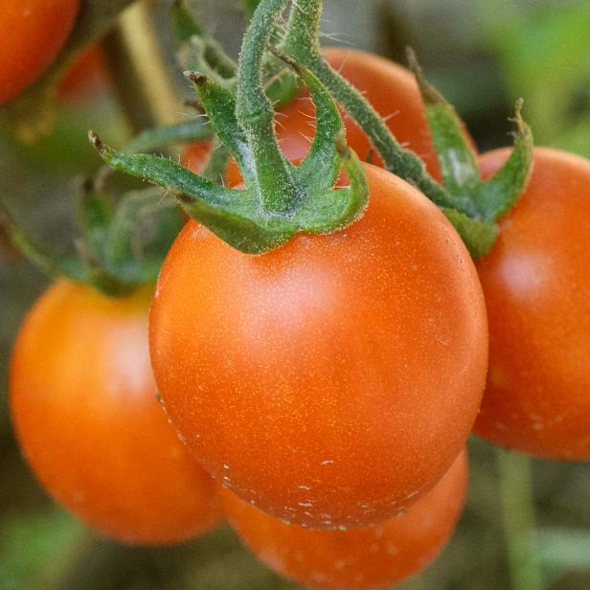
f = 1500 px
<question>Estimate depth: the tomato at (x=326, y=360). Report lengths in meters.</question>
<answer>About 0.151 m.</answer>
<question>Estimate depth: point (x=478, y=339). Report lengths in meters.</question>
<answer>About 0.157 m.</answer>
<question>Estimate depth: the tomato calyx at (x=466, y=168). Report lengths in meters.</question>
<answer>About 0.181 m.</answer>
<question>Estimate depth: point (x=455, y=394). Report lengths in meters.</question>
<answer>About 0.155 m.</answer>
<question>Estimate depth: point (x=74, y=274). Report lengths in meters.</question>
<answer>About 0.215 m.</answer>
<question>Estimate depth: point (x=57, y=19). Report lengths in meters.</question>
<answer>About 0.177 m.</answer>
